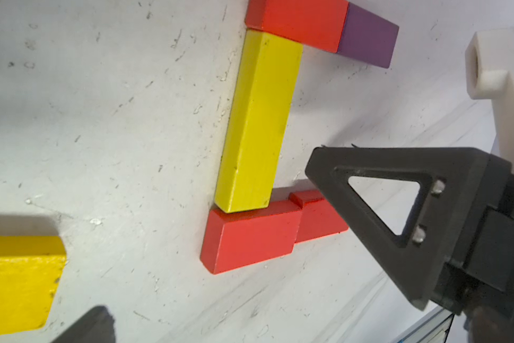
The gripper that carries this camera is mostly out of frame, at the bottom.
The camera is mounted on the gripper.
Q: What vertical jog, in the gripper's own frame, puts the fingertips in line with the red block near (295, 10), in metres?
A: 0.05 m up.
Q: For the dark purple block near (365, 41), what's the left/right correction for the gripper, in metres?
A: 0.05 m right.
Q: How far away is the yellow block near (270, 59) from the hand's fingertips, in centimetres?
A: Around 12 cm.
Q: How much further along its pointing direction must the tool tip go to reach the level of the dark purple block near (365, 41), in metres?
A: Around 0.16 m.
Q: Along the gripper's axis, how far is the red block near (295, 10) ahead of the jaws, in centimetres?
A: Around 12 cm.
